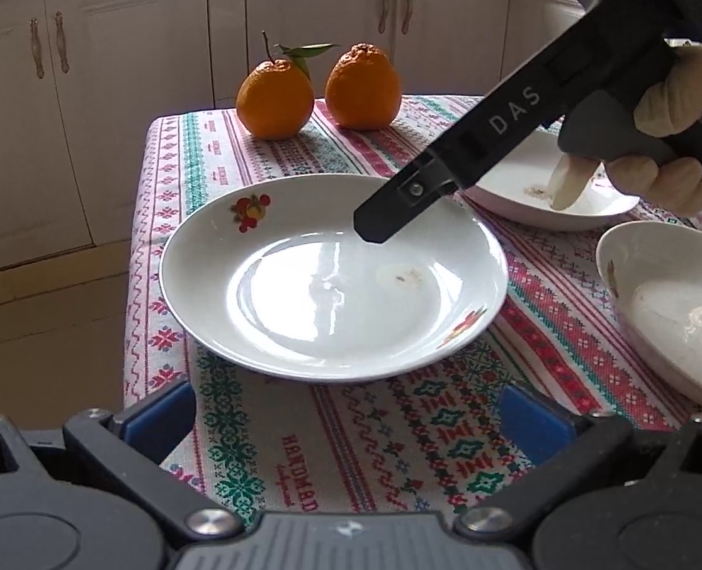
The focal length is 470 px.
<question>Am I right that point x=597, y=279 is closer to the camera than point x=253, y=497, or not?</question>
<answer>no</answer>
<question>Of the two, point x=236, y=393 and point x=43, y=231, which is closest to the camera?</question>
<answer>point x=236, y=393</answer>
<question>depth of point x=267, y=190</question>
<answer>~0.305 m</answer>
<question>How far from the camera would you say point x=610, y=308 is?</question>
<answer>~0.261 m</answer>
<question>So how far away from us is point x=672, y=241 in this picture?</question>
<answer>~0.283 m</answer>
